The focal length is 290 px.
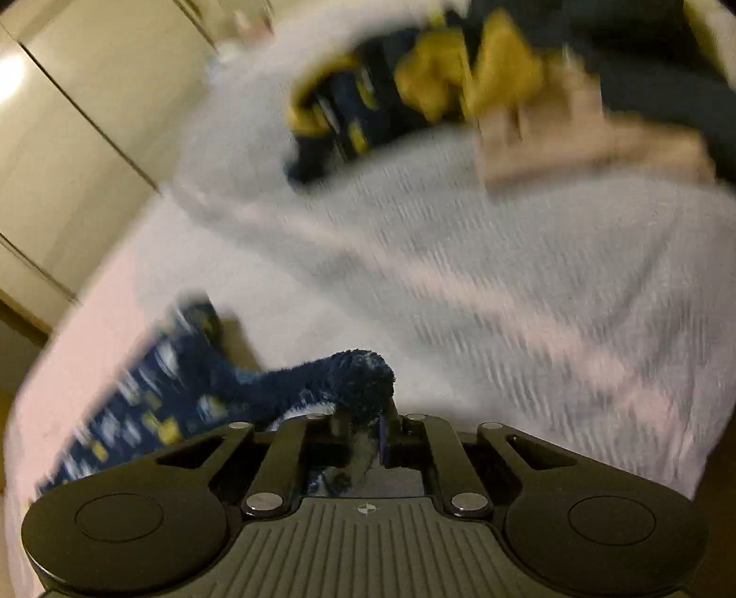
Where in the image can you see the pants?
(349, 377)

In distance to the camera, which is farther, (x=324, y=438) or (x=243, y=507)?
(x=324, y=438)

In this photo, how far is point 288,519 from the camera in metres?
0.049

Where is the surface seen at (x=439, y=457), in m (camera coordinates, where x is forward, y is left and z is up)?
(0.073, -0.020, -0.044)

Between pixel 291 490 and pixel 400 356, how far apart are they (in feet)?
0.315

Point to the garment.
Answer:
(148,405)

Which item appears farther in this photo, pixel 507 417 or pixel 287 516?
pixel 507 417

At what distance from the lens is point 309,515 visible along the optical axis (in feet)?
0.167

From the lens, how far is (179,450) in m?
0.069

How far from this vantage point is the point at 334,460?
9.0 cm

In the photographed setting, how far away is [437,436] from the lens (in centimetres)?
8.5

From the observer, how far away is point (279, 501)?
0.054 metres

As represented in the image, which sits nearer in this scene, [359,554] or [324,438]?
[359,554]

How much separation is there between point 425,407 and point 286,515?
0.302ft

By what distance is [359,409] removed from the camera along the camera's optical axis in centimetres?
11.2

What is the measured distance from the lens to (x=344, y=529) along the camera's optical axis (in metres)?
0.047

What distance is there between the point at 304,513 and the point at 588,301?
0.134 metres

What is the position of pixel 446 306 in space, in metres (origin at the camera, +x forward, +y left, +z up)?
(0.142, -0.038, -0.004)
